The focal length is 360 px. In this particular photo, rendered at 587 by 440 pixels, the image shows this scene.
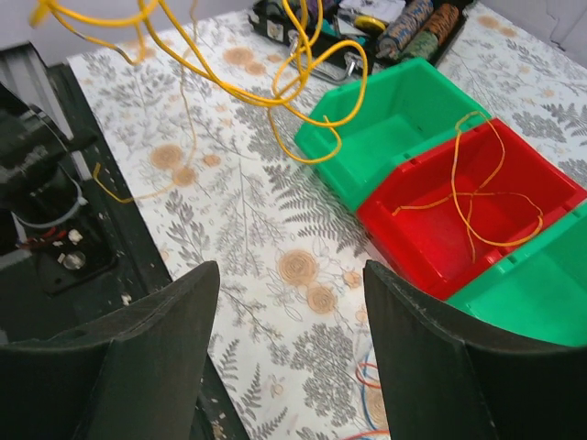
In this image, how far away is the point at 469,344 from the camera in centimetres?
6.6

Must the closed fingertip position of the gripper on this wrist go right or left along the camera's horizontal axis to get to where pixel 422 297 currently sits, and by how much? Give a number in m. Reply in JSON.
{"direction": "right", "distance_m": 0.038}

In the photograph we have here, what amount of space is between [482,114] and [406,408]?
0.374 meters

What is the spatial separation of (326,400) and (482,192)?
0.967 ft

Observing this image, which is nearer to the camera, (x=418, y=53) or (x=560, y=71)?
(x=418, y=53)

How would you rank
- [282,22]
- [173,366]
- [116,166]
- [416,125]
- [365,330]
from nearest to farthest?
[173,366] < [365,330] < [116,166] < [416,125] < [282,22]

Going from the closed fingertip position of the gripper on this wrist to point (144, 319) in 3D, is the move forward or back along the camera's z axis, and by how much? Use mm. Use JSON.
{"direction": "back", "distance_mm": 64}

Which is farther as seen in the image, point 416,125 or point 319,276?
point 416,125

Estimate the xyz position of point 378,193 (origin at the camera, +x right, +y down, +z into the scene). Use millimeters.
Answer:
(83, -30, 354)

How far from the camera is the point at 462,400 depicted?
0.210 ft

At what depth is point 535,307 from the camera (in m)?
0.352

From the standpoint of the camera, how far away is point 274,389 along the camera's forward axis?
30.7 cm

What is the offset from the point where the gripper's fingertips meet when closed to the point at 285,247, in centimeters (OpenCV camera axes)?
(-0.7, 0.5, 23.0)

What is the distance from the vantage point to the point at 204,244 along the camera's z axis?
377mm

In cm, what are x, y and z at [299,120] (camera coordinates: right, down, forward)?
(0.8, -13.8, 48.0)

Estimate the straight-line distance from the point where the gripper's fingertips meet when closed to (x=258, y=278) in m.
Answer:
0.216

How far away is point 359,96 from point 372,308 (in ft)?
1.072

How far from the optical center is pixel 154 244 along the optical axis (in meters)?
0.377

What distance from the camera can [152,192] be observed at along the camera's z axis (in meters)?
0.409

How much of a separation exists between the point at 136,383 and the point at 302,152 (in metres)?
0.397

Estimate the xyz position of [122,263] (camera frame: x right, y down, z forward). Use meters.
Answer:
(-0.175, 0.041, 0.367)

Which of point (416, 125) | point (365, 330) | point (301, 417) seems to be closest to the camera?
point (301, 417)

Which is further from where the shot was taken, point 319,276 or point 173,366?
point 319,276

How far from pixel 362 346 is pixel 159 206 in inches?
10.22

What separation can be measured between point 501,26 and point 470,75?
0.173 meters

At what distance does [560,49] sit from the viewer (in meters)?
0.602

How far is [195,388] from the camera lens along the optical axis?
0.382ft
